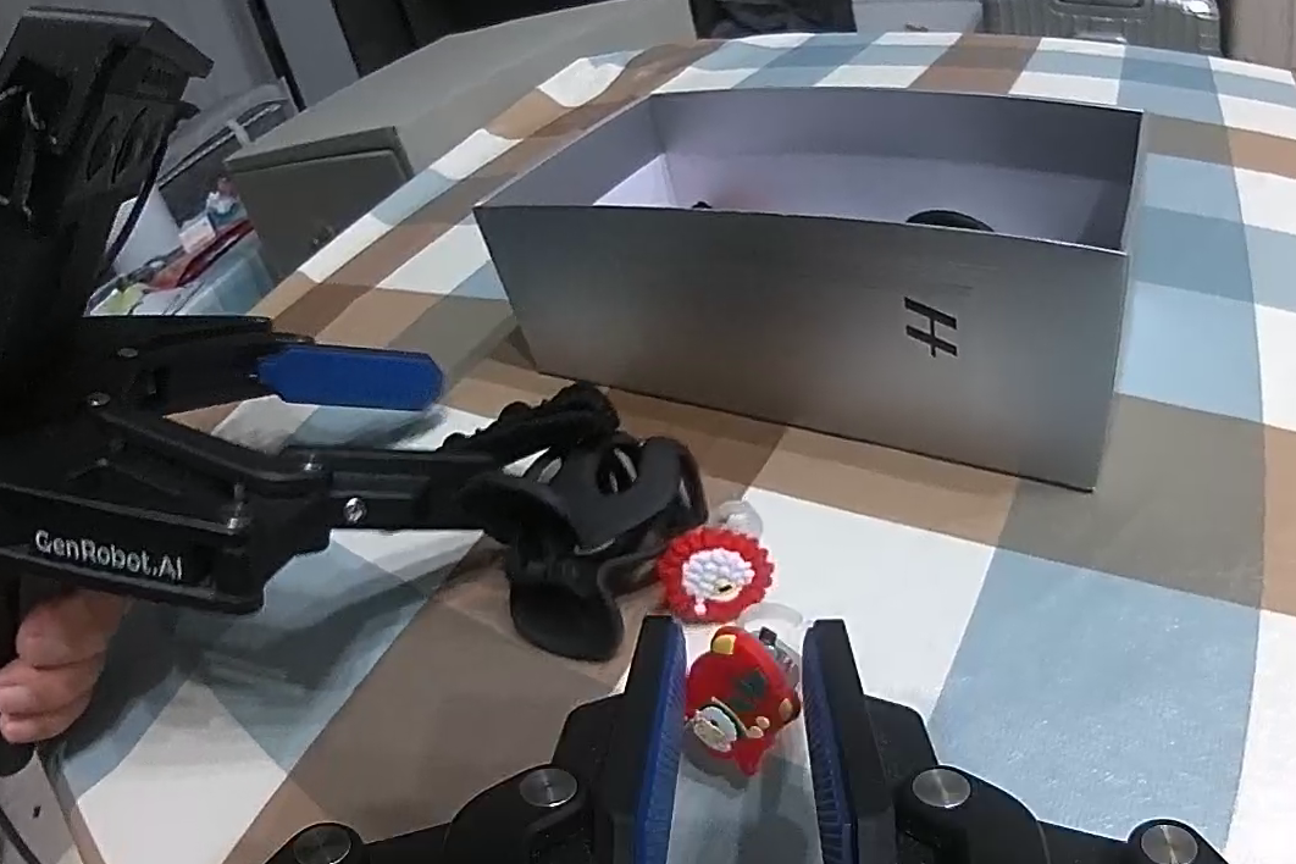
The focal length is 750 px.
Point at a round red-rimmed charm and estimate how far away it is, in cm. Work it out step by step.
Position in the image: (716, 569)
Opposite edges: (655, 571), (773, 578)
Apparent size = √((773 − 655)² + (578 − 571)²) = 118 px
Real size ≈ 2.5 cm
Distance from the camera = focal length × real size ÷ apparent size = 750 × 2.5 ÷ 118 = 15.9 cm
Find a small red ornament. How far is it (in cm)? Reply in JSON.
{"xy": [740, 703], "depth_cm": 11.9}
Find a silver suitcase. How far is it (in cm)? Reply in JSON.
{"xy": [1105, 6], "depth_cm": 109.1}
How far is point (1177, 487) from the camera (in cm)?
16.3
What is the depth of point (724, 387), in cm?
20.9
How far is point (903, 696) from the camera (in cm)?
14.1
